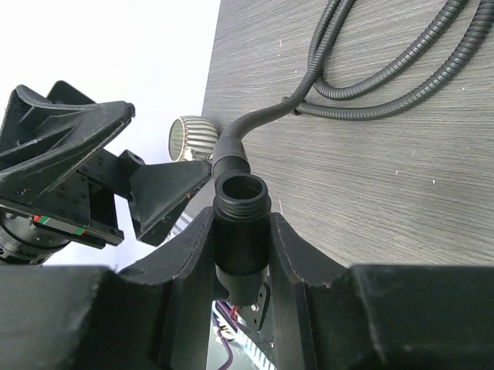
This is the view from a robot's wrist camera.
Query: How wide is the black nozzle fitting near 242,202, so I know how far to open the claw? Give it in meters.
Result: 0.02 m
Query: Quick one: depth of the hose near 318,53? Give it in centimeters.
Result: 36 cm
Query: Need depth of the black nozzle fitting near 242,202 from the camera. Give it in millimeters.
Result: 114 mm
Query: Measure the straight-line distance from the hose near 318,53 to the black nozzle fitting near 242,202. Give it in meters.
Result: 0.31 m
